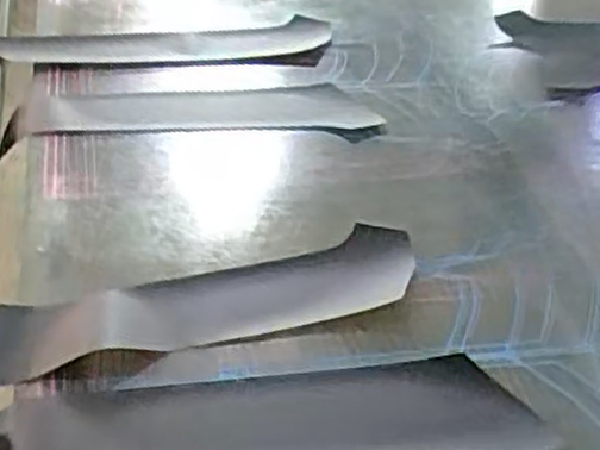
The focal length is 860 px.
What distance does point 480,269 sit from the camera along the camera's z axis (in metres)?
0.820

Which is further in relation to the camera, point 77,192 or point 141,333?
point 77,192

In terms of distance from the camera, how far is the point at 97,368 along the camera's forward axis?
697mm

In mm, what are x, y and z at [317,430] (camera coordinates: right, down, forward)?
(13, 160, 663)

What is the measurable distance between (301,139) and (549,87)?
13.40 inches

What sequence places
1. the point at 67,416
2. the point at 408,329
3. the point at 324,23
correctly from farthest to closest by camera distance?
the point at 324,23 → the point at 408,329 → the point at 67,416

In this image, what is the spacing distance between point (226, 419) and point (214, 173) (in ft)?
1.144

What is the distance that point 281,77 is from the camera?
3.701 feet

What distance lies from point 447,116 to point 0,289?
1.836ft

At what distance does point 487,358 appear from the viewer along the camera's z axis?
2.428 ft

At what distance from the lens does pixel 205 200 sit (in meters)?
0.912

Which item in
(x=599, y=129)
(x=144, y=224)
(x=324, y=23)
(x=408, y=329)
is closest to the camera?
(x=408, y=329)

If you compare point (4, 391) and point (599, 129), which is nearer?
point (4, 391)

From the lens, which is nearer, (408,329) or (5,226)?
(408,329)

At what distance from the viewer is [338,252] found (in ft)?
2.691

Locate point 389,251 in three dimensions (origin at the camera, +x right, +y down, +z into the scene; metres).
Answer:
(0.088, 0.026, 0.842)

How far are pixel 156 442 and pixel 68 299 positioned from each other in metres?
0.172

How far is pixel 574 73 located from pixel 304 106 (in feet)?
1.162

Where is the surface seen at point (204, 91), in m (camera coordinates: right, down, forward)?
(-0.127, -0.177, 1.135)

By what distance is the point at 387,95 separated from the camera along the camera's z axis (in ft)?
3.498

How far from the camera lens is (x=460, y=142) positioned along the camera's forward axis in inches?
39.80

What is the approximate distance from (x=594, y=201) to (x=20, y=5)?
3.574ft

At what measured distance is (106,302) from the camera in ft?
2.471
